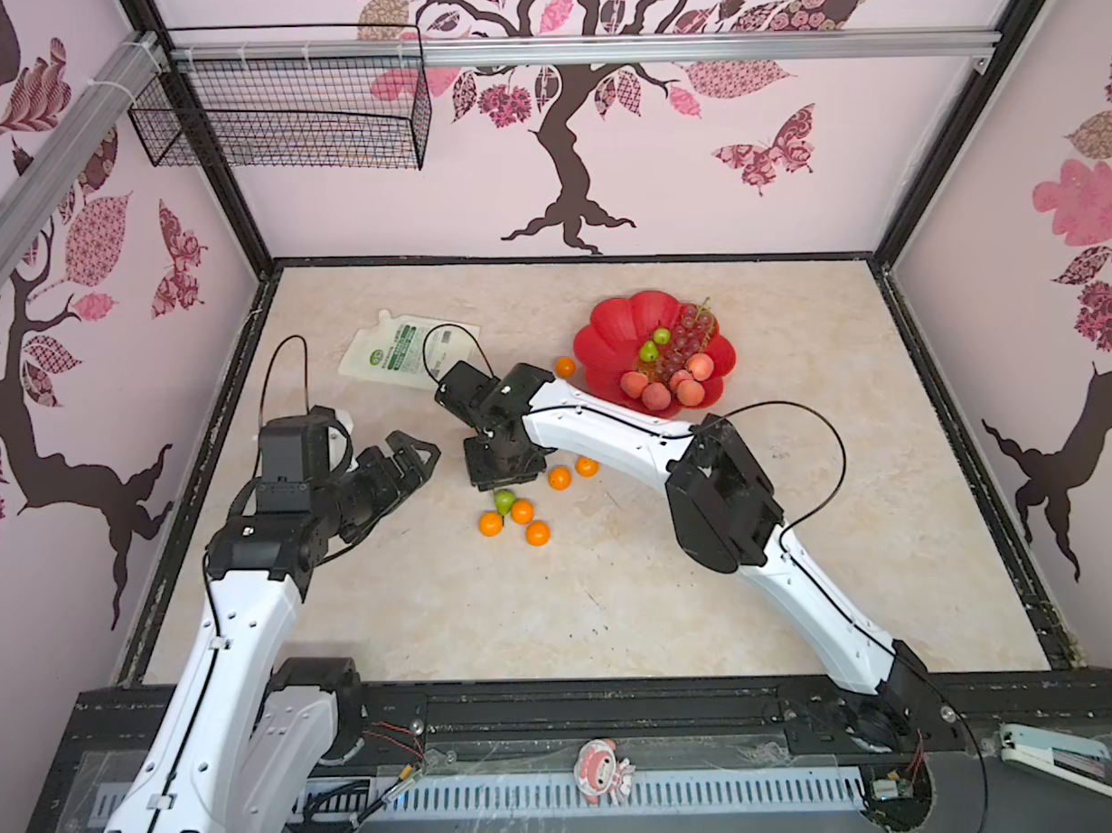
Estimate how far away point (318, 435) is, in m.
0.63
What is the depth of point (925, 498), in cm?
93.6
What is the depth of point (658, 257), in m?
1.25
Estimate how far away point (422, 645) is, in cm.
81.8
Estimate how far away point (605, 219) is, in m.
1.22
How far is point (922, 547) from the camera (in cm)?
89.1
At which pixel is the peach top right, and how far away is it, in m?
(701, 366), 1.035 m
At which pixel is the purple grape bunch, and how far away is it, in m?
(696, 325), 1.058 m
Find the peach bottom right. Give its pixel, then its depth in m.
(655, 396), 1.002 m
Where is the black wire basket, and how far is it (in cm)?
(217, 95), 95.5 cm
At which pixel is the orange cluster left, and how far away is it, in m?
(491, 524), 0.891 m
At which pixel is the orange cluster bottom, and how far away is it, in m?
(537, 532), 0.884 m
